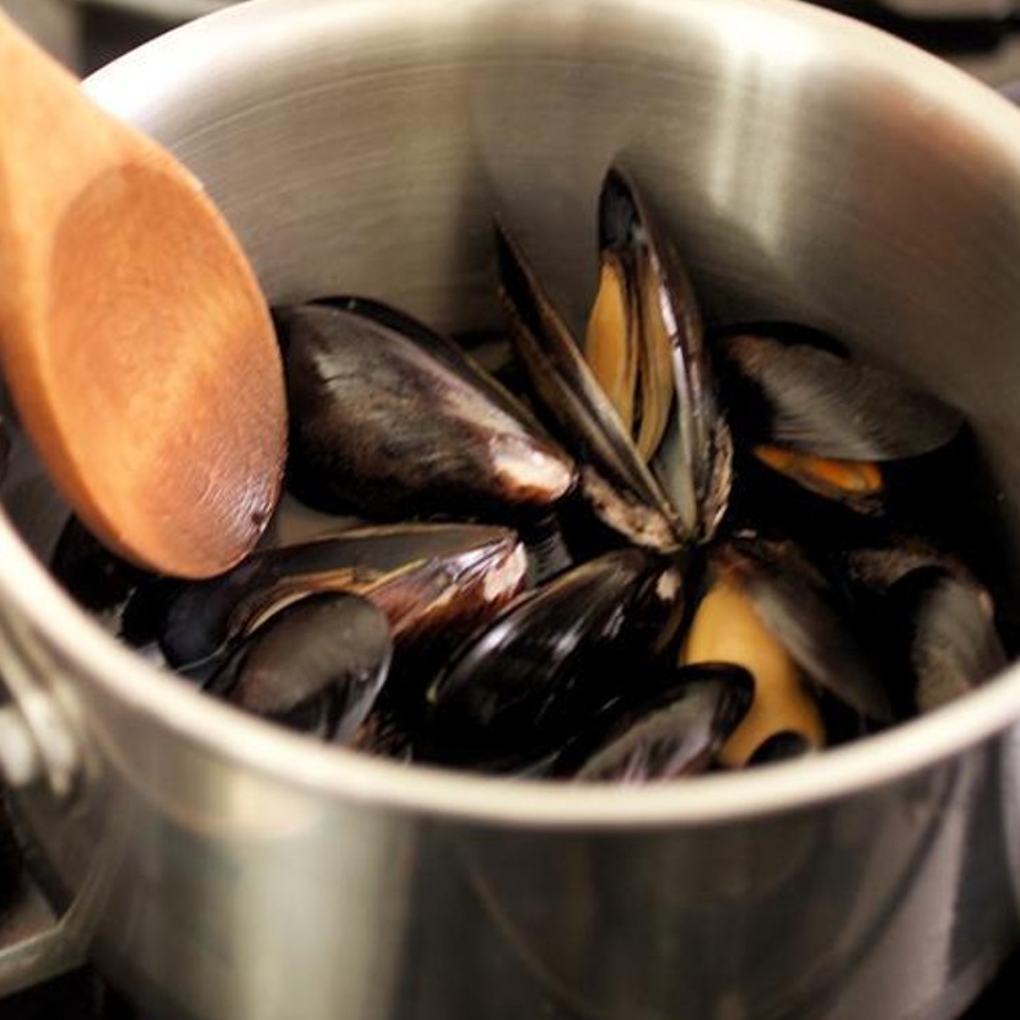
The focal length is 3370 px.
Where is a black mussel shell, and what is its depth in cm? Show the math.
Pixel: (343, 564)
Edge pixels: (124, 618), (526, 555)
Apparent size = √((526 − 124)² + (618 − 555)²) = 407 px
Actual size ≈ 6.0 cm
Distance from the camera = focal length × actual size / apparent size = 3370 × 6.0 / 407 = 49.7 cm
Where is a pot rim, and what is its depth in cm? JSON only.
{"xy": [578, 802], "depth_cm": 39.1}
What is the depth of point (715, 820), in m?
0.391
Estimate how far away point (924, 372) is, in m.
0.514
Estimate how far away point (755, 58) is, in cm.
50.5
